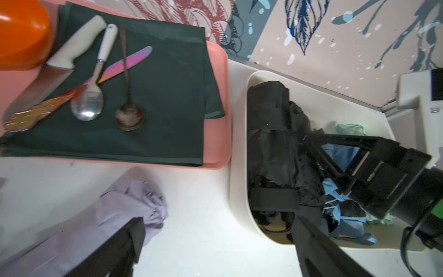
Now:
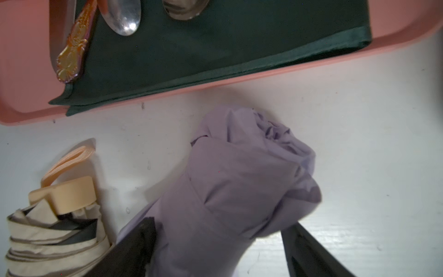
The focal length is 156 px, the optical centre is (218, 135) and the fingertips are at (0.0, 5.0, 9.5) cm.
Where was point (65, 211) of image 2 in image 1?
out of view
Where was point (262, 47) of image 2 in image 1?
[159, 153]
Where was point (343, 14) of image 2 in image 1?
[195, 150]
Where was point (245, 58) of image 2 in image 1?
[150, 155]
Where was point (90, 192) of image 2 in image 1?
out of view
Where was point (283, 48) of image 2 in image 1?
[169, 156]
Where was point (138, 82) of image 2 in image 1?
[76, 148]
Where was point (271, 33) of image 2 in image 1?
[165, 148]
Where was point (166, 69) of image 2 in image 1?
[101, 147]
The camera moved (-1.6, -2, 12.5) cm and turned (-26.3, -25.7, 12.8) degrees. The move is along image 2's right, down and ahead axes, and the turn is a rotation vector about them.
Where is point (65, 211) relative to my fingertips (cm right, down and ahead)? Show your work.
In image 1: out of view, so can't triangulate
Estimated depth ≈ 12.4 cm
Right of the camera ≈ -12.2 cm
Down from the camera ≈ 5.7 cm
From the fingertips = (right, down, depth) − fingertips = (-12.2, 5.7, 12.4) − (0.0, 5.0, 9.5) = (-12.2, 0.7, 2.9) cm
Would closing now pinch that exact spot? no
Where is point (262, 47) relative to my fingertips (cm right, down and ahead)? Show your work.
In image 1: (159, 153)
Lens distortion: small, but non-square pixels can throw off triangulation
Estimated depth ≈ 11.2 cm
Right of the camera ≈ 3.1 cm
Down from the camera ≈ -5.9 cm
From the fingertips = (right, down, depth) − fingertips = (3.1, -5.9, 11.2) − (0.0, 5.0, 9.5) = (3.1, -10.9, 1.7) cm
Would closing now pinch that exact spot? no
